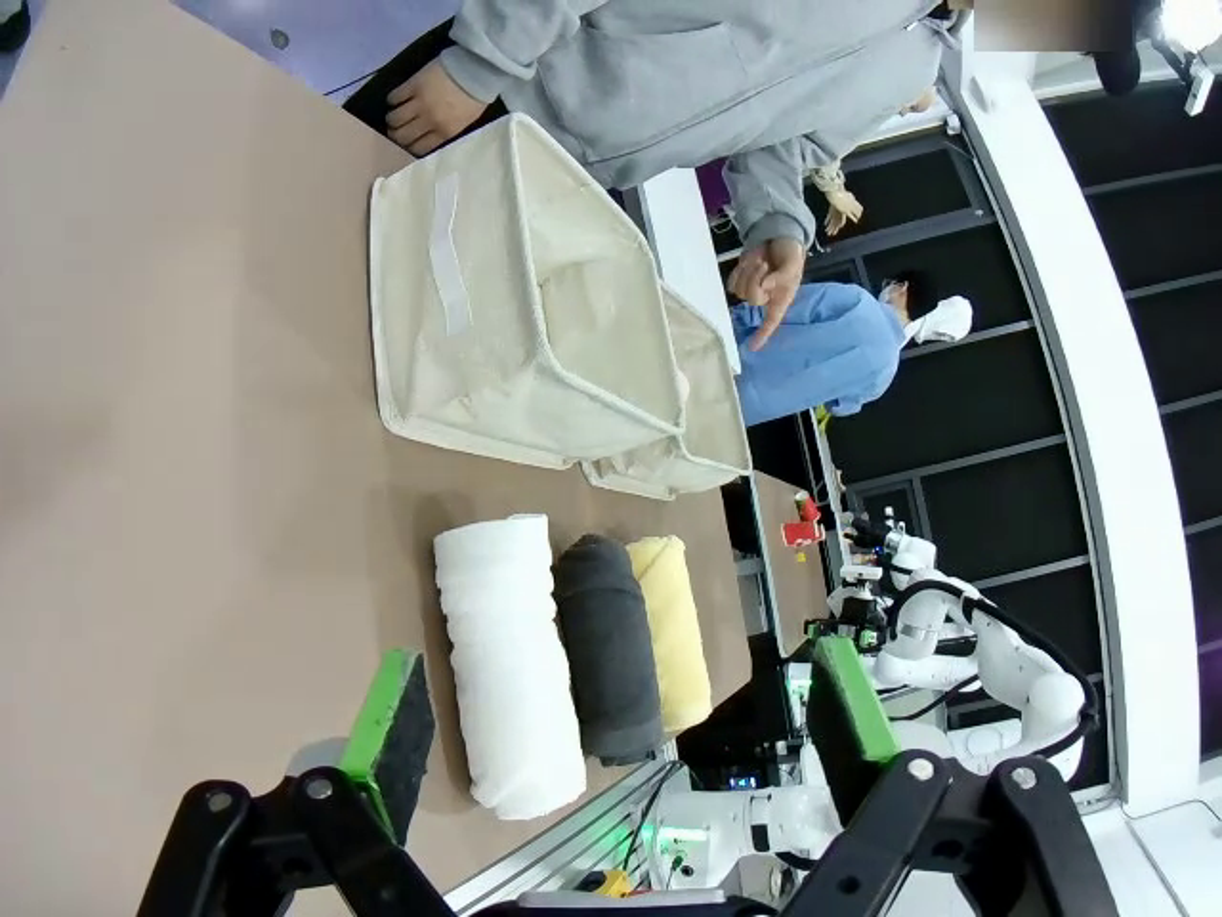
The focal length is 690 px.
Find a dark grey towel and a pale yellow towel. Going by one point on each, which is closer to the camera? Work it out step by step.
Dark grey towel: pixel (611, 646), depth: about 59.0 cm
Pale yellow towel: pixel (673, 631), depth: about 72.4 cm
Comparison: 59.0 < 72.4
Closer to the camera: dark grey towel
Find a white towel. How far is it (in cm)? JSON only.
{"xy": [508, 660], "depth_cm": 44.4}
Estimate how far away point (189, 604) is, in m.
0.30
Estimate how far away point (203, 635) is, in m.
0.30
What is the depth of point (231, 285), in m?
0.36
